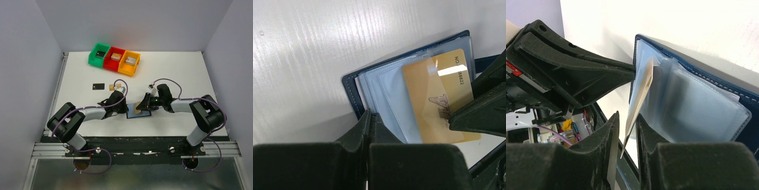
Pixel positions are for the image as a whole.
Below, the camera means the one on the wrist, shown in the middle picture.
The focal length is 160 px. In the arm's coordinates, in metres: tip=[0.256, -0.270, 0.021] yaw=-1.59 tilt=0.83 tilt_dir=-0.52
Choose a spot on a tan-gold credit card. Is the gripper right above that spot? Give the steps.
Tan-gold credit card: pixel (439, 99)
Spot straight below the gripper: (370, 114)
Gap right in the image: about 0.050 m
Gap up in the image: about 0.018 m
Image right, in the arm's axes = (cos(yaw), sin(yaw)) = (cos(-1.59), sin(-1.59)) = (-0.019, -1.000)
Image up, in the arm's axes = (-sin(yaw), cos(yaw)) = (1.000, -0.019)
Move = gap right * image right + gap up * image up = 0.050 * (-0.019, -1.000) + 0.018 * (1.000, -0.019) = (0.017, -0.050) m
New position = tip + move = (0.256, -0.270) + (0.017, -0.050) = (0.273, -0.320) m
Distance to move = sqrt(0.017^2 + (-0.050)^2) = 0.053 m
Lined up (within 0.02 m)? 0.053 >= 0.02, so no
